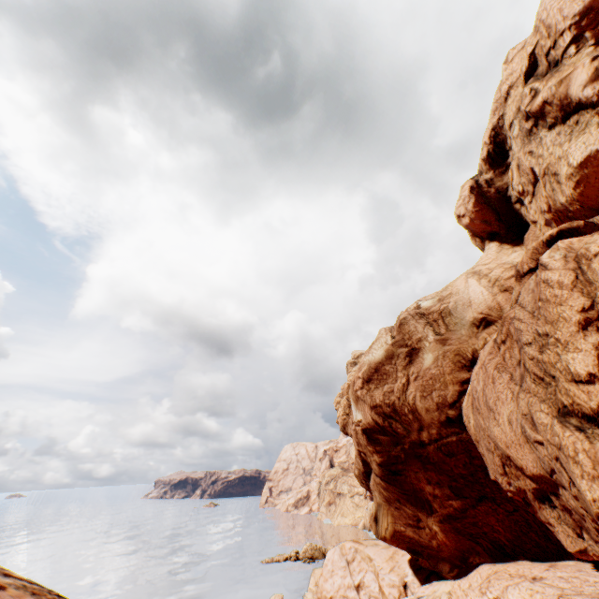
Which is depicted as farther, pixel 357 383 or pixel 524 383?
pixel 357 383

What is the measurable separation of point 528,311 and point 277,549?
3316 inches

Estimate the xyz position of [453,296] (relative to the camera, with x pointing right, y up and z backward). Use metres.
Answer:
(8.88, 0.19, -17.28)

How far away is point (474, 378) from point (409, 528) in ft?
41.3

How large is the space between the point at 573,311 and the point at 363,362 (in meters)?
14.1

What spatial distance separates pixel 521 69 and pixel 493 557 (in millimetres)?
24611

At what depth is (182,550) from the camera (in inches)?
2847

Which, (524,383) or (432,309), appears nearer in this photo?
(524,383)

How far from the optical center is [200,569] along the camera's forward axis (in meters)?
58.6

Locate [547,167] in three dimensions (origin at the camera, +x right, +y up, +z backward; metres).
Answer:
(9.78, 5.21, -11.79)

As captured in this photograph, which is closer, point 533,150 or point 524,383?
point 524,383

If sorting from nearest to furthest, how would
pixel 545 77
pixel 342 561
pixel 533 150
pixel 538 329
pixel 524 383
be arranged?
pixel 538 329 → pixel 524 383 → pixel 545 77 → pixel 533 150 → pixel 342 561

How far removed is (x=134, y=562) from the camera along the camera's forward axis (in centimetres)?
6531

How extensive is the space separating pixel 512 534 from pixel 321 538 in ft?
260

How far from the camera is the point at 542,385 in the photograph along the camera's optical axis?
8805 millimetres

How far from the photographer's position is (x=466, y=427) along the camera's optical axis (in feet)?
47.4

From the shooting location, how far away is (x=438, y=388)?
652 inches

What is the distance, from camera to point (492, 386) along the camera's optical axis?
1144 cm

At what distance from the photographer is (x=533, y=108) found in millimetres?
11914

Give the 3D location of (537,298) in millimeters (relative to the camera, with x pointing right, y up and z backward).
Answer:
(7058, 42, -8875)

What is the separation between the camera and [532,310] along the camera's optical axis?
30.3 feet

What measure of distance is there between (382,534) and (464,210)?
22.4 meters

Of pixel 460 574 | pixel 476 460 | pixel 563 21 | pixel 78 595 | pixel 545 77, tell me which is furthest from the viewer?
pixel 78 595
